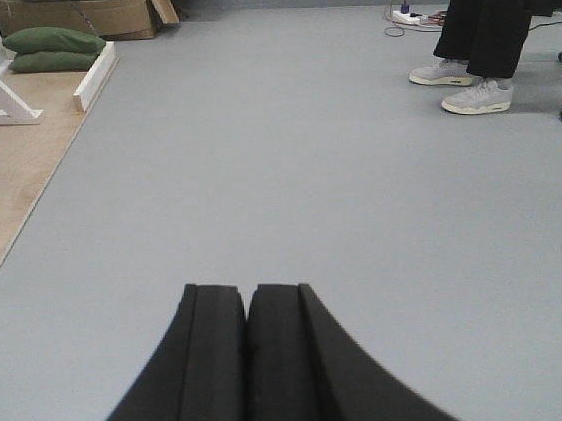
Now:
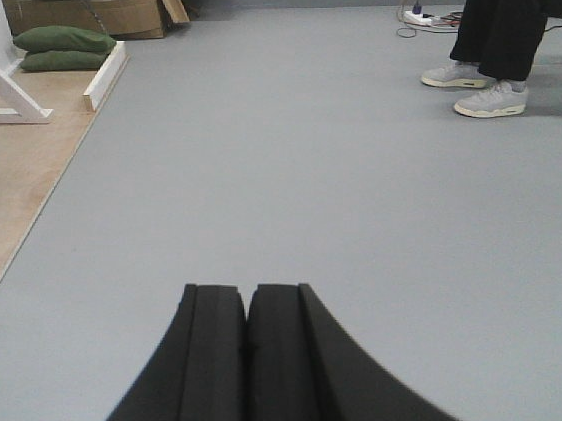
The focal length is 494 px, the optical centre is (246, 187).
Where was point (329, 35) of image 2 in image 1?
[318, 35]
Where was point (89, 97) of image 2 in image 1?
[79, 97]
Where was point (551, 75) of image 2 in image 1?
[536, 72]
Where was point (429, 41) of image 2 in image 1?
[417, 40]
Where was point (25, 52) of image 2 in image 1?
[14, 53]
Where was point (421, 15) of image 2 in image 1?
[409, 14]
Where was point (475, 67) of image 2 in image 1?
[462, 65]
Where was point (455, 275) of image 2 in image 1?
[442, 269]
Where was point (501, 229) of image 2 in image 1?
[487, 224]
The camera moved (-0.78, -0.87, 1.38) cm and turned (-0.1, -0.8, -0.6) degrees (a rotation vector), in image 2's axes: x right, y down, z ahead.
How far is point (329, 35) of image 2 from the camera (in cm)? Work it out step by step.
In image 1: (318, 35)
Lens distortion: small
Corrected for the turn = (318, 35) rotated by (0.1, 0.8, 0.6) degrees = (327, 35)
Shift in x = 327 - 329 = -2 px, too small to triangulate
Estimated depth ≈ 291.2 cm
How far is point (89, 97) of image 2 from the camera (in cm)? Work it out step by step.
In image 1: (79, 97)
Lens distortion: small
Corrected for the turn = (79, 97) rotated by (0.1, 0.8, 0.6) degrees = (88, 95)
Shift in y = 95 - 97 = -2 px, too small to triangulate
Estimated depth ≈ 212.0 cm
